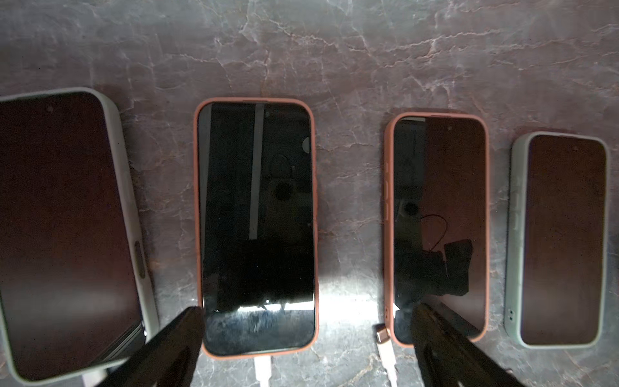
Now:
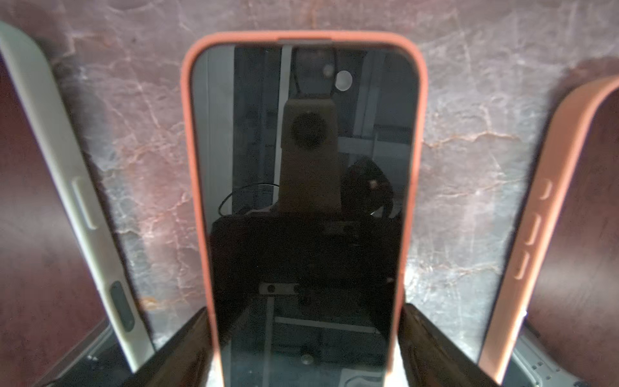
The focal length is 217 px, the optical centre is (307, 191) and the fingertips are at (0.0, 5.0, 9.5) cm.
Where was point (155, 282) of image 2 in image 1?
[162, 246]
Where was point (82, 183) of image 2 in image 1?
[127, 176]
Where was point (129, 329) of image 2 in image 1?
[143, 277]
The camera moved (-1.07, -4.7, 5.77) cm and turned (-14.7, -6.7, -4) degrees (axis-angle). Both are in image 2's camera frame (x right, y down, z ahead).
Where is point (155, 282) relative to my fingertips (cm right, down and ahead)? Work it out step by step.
In image 1: (162, 246)
Lens distortion: small
With the camera's turn undone = (162, 246) rotated by (14.7, 6.7, 4) degrees = (198, 179)
Parallax in y = 179 − 282 = -103 px
Pixels from centre = 179 − 191 = -12 px
Depth = (focal length × move down − pixels from centre × move ahead) ÷ parallax = (217 × (-4.7) − (-12) × 5.77) ÷ (-103) = (-1019.9 − (-69.24)) ÷ (-103) = -950.66 ÷ (-103) = 9.2 cm
Right of the camera ≈ -6.5 cm
Down from the camera ≈ 3.6 cm
Offset = (right, down, depth) − fingertips = (-6.5, 3.6, 9.2) − (0.0, 5.0, 9.5) = (-6.5, -1.4, -0.3) cm
If I closed now, would that point be between the fingertips? no
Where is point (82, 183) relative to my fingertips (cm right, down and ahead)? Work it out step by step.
In image 1: (127, 176)
Lens distortion: small
With the camera's turn undone = (127, 176) rotated by (14.7, 6.7, 4) degrees = (161, 110)
Parallax in x = 161 − 82 = 79 px
Pixels from centre = 161 − 307 = -146 px
Depth = (focal length × move right − pixels from centre × move ahead) ÷ parallax = (217 × (-1.07) − (-146) × 5.77) ÷ 79 = (-232.19 − (-842.42)) ÷ 79 = 610.23 ÷ 79 = 7.7 cm
Right of the camera = (x − centre x) × depth ÷ focal length = (82 − 307) × 7.7 ÷ 217 = -8.0 cm
Down from the camera = (y − centre y) × depth ÷ focal length = (183 − 191) × 7.7 ÷ 217 = -0.3 cm
Offset = (right, down, depth) − fingertips = (-8.0, -0.3, 7.7) − (0.0, 5.0, 9.5) = (-8.0, -5.3, -1.8) cm
If I closed now, would that point be between the fingertips? no
